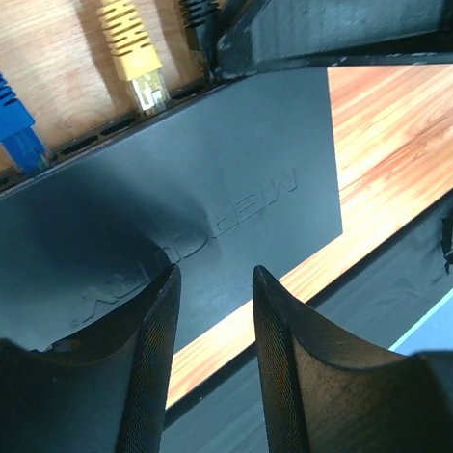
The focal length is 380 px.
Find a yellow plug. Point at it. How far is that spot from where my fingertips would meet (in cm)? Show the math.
Where the fingertips would meet: pixel (214, 276), depth ≈ 14.9 cm
Yellow plug: pixel (135, 55), depth ≈ 11.8 cm
Forward = object depth - fingertip depth = 11.8 - 14.9 = -3.1 cm
Right of the fingertips ≈ -2.5 cm
Down from the fingertips ≈ -7.4 cm
Distance = sqrt(forward^2 + right^2 + down^2) = sqrt((-3.1)^2 + (-2.5)^2 + (-7.4)^2) = 8.4 cm
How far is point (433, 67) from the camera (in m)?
0.227
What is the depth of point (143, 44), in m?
0.120
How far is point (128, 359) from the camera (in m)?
0.067
